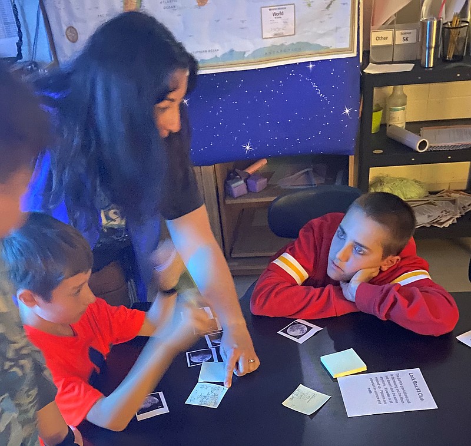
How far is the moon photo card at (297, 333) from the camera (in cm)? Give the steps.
Endpoints: (277, 332), (322, 328)
Real size: about 11.9 cm
Size in the image = sqrt((322 - 277)^2 + (332 - 328)^2) = 45 px
Focal length: about 480 px
Distance from the camera = focal length * real size / size in the image = 480 * 11.9 / 45 = 126.9 cm
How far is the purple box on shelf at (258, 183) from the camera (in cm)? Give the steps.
Endpoints: (245, 182), (267, 182)
Real size: about 11.4 cm
Size in the image = 267 - 245 = 22 px
Distance from the camera = focal length * real size / size in the image = 480 * 11.4 / 22 = 248.7 cm
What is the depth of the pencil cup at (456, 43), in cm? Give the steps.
Endpoints: (459, 20), (459, 61)
Real size: about 18.5 cm
Size in the image = 61 - 20 = 41 px
Distance from the camera = focal length * real size / size in the image = 480 * 18.5 / 41 = 216.6 cm
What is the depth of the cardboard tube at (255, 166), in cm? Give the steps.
Endpoints: (246, 172), (267, 159)
Real size: about 13.1 cm
Size in the image = sqrt((267 - 246)^2 + (172 - 159)^2) = 25 px
Distance from the camera = focal length * real size / size in the image = 480 * 13.1 / 25 = 251.5 cm
